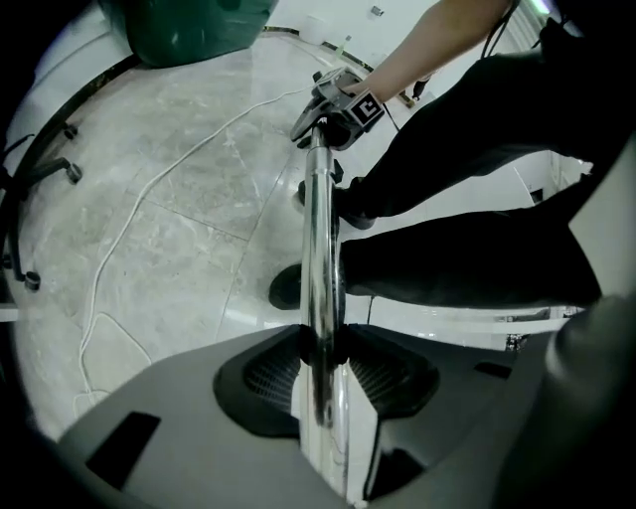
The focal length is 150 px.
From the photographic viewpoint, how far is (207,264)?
0.30 meters

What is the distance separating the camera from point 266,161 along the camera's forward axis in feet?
1.35

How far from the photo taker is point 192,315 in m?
0.26

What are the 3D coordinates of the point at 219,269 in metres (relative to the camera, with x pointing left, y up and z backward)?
(0.237, -0.038, -0.309)

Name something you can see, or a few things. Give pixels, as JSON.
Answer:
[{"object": "tube", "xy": [320, 229]}, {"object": "white cable", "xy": [129, 219]}]

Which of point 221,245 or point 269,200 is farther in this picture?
point 269,200

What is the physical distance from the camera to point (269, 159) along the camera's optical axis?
1.373ft

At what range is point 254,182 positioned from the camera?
38.5 cm

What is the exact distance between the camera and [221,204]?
0.34 meters

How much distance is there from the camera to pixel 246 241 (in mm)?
350

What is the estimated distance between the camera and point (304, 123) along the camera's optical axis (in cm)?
24.6

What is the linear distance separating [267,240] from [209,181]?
0.23m

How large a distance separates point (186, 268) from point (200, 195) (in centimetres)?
19.0

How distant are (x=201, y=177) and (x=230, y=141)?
16.2cm

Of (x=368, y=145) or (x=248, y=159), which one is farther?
(x=368, y=145)

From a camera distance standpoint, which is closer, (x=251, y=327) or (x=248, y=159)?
(x=251, y=327)

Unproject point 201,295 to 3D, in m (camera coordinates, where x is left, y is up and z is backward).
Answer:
(0.270, -0.095, -0.280)

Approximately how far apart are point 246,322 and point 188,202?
0.33 metres
